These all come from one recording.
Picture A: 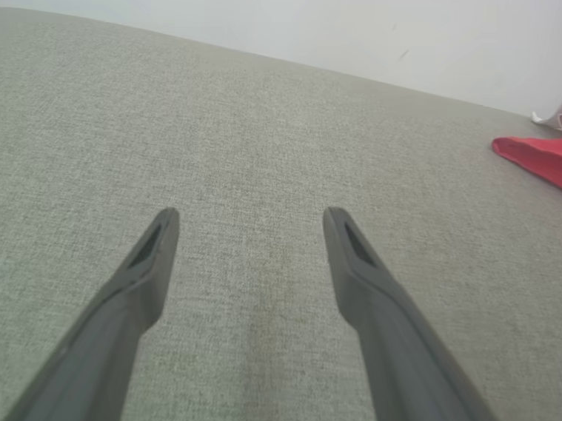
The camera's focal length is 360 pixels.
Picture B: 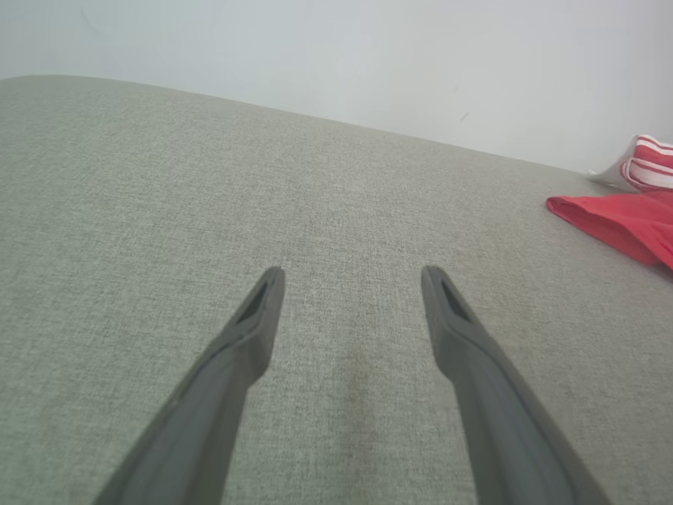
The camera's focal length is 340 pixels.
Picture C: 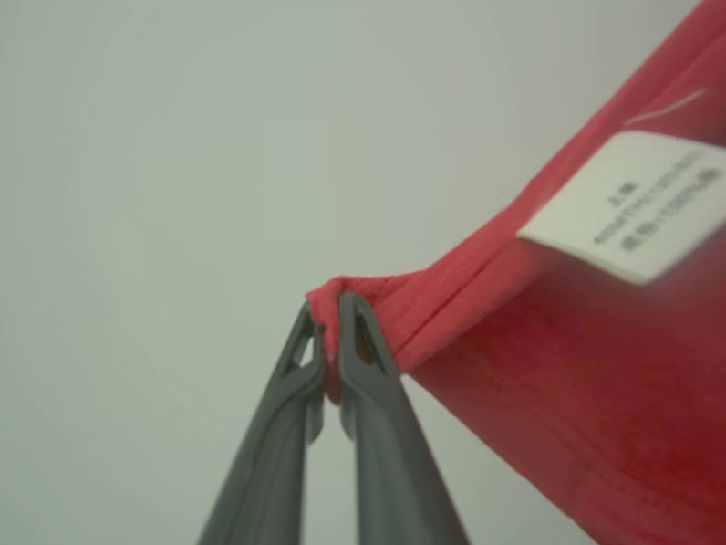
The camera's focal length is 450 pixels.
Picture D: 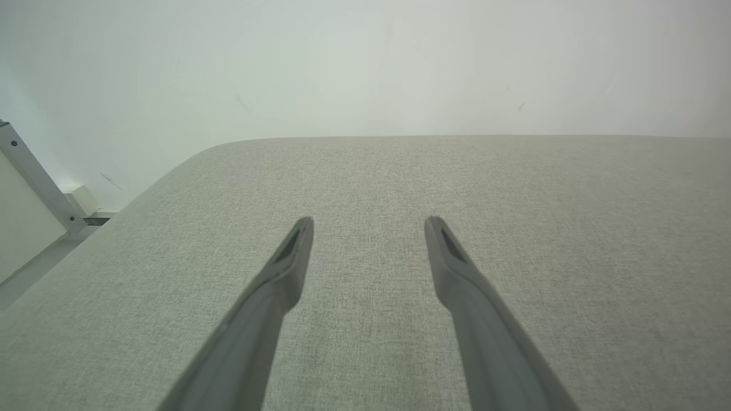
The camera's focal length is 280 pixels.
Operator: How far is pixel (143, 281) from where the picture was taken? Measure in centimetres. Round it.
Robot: 21cm
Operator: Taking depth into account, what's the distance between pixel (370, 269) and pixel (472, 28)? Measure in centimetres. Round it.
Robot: 52cm
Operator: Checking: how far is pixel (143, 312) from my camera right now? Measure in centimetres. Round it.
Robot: 19cm
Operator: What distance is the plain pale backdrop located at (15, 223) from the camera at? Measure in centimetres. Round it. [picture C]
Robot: 33cm
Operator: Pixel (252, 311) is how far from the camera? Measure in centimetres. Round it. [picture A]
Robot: 16cm
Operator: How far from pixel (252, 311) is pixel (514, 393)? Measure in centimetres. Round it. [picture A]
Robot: 13cm
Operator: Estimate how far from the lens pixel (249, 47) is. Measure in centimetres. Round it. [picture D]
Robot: 53cm
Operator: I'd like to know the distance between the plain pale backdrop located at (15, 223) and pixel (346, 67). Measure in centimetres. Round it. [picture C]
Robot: 29cm
